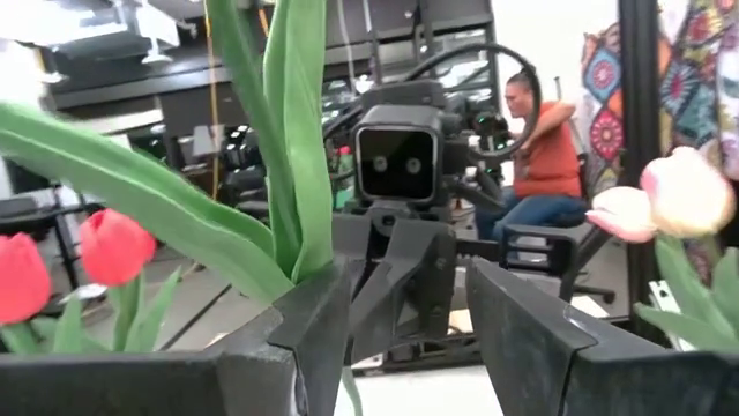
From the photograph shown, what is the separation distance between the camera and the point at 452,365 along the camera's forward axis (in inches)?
22.35

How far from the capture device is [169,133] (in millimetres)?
4423

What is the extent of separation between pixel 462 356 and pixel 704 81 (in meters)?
2.47

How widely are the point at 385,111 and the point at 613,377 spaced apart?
18.4 cm

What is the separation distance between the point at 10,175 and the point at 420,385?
12.571 feet

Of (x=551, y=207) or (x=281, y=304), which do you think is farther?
(x=551, y=207)

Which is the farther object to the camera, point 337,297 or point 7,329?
point 7,329

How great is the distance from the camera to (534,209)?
1996 millimetres

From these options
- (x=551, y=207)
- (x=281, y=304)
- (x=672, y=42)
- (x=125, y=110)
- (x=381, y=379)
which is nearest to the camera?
(x=281, y=304)

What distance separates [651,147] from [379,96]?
42.9cm

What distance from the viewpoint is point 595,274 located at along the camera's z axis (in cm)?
248.0

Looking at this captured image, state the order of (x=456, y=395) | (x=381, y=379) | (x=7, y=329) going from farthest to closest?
(x=381, y=379), (x=456, y=395), (x=7, y=329)

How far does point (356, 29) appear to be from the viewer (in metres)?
4.46

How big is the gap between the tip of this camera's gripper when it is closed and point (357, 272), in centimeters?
6.3

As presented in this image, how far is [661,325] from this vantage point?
20.4 centimetres

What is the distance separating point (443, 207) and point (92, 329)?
3.77 metres

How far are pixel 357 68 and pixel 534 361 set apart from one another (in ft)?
15.83

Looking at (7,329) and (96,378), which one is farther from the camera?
(7,329)

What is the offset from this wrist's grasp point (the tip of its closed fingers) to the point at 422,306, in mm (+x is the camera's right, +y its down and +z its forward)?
(11, 23, 55)

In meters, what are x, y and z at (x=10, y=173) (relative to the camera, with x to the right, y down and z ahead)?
(-2.872, -0.298, 2.933)

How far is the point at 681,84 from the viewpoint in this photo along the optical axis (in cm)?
220.0

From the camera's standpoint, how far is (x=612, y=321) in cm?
58.0

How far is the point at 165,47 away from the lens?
414.6 centimetres

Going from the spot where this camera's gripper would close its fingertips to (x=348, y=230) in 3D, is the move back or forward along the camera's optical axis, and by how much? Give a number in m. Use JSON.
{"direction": "forward", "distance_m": 0.078}

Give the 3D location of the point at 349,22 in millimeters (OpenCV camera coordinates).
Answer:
(-287, -2250, 4431)

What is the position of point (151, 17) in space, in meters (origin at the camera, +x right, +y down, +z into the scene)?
(-2.330, -2.036, 3.889)

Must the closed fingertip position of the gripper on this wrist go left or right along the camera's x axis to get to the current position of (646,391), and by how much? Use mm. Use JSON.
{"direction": "right", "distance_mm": 23}
